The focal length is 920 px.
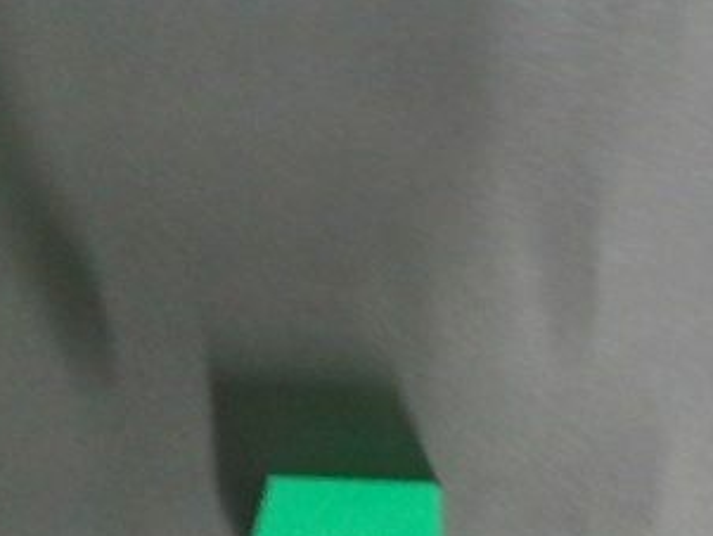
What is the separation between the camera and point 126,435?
0.605ft

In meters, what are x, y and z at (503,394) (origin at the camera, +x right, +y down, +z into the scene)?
(0.029, 0.025, 0.176)

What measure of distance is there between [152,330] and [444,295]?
54mm

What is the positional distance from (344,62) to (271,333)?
0.05 metres

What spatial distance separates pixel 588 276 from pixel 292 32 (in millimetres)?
67

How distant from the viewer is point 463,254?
16.7 centimetres

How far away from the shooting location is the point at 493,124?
0.16 metres

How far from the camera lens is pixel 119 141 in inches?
6.45

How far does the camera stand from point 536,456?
181mm

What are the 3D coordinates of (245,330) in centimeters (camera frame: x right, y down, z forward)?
(-2.0, 1.2, 17.5)

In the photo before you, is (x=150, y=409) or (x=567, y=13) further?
(x=150, y=409)

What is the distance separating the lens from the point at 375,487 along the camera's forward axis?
7.26 inches

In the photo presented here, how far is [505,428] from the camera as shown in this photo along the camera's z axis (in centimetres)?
17.9

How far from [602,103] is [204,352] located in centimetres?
8.6

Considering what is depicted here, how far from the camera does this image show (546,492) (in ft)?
0.60

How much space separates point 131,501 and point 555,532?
8.8cm

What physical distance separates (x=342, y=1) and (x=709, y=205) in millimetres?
72

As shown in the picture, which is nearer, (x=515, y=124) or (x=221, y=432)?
(x=515, y=124)

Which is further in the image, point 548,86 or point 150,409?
point 150,409

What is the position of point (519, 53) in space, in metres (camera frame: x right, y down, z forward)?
(0.027, -0.035, 0.154)

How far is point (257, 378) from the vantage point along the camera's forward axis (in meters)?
0.18
